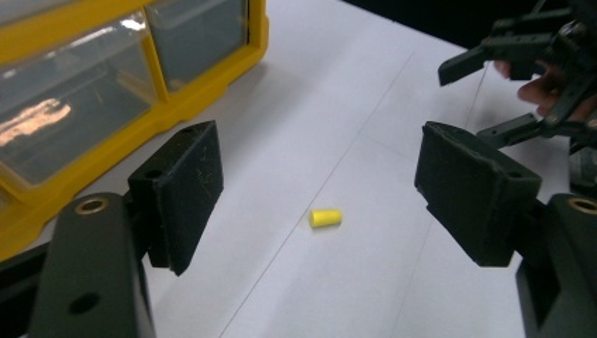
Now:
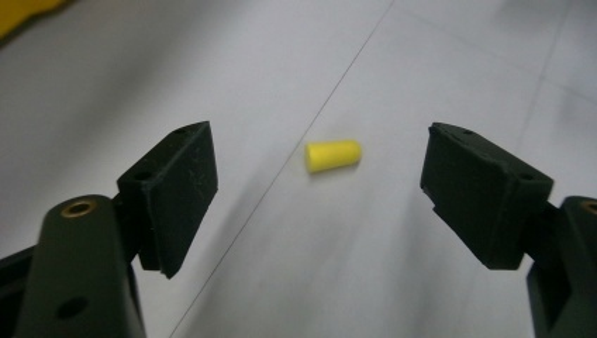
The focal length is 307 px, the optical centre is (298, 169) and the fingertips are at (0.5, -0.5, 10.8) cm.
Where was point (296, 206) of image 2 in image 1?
[304, 246]
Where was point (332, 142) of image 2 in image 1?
[326, 209]
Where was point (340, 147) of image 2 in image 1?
[330, 212]
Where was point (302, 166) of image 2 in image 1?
[308, 224]
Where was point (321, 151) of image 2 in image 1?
[320, 214]
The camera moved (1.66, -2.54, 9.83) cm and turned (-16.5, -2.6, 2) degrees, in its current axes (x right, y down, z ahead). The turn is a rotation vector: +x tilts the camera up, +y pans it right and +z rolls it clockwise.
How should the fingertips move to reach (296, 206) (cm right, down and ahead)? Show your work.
In image 1: (304, 246)
Lens distortion: small
Corrected for the turn = (304, 246) rotated by (16.5, 2.6, -2) degrees = (319, 156)
Disparity in y = 156 - 206 = -50 px
Pixels from centre = 156 - 169 = -13 px
Depth = (focal length * move down - pixels from centre * move ahead) / disparity = (307 * (-2.54) - (-13) * 9.83) / (-50) = (-779.78 - (-127.79)) / (-50) = -651.99 / (-50) = 13.0 cm
Right of the camera = (x - centre x) * depth / focal length = (296 - 298) * 13.0 / 307 = -0.1 cm
Down from the camera = (y - centre y) * depth / focal length = (206 - 169) * 13.0 / 307 = 1.6 cm
Offset = (right, down, depth) - fingertips = (-0.1, 1.6, 13.0) - (0.5, -0.5, 10.8) = (-0.6, 2.1, 2.2) cm
If I closed now, would that point be between the fingertips? no
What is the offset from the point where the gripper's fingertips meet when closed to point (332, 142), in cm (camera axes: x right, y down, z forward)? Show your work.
In image 1: (326, 209)
Lens distortion: small
Corrected for the turn = (326, 209) rotated by (16.5, 2.6, -2) degrees = (340, 119)
Disparity in y = 119 - 142 = -23 px
Pixels from centre = 119 - 169 = -50 px
Depth = (focal length * move down - pixels from centre * move ahead) / disparity = (307 * (-2.54) - (-50) * 9.83) / (-23) = (-779.78 - (-491.5)) / (-23) = -288.28 / (-23) = 12.5 cm
Right of the camera = (x - centre x) * depth / focal length = (332 - 298) * 12.5 / 307 = 1.4 cm
Down from the camera = (y - centre y) * depth / focal length = (142 - 169) * 12.5 / 307 = -1.1 cm
Offset = (right, down, depth) - fingertips = (1.4, -1.1, 12.5) - (0.5, -0.5, 10.8) = (0.9, -0.6, 1.7) cm
If I closed now, would that point be between the fingertips? no
